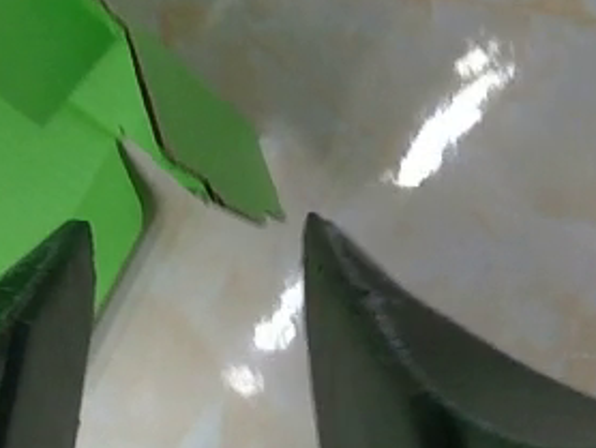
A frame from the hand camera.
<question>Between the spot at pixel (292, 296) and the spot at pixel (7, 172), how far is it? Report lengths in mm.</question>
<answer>87 mm</answer>
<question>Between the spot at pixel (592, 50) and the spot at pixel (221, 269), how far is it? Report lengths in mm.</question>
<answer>97 mm</answer>
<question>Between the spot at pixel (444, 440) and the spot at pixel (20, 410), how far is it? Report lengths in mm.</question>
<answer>46 mm</answer>
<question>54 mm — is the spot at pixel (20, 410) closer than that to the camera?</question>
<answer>nope</answer>
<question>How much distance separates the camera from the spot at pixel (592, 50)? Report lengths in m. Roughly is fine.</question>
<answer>0.17 m</answer>
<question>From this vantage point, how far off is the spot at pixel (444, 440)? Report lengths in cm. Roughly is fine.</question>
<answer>7 cm</answer>
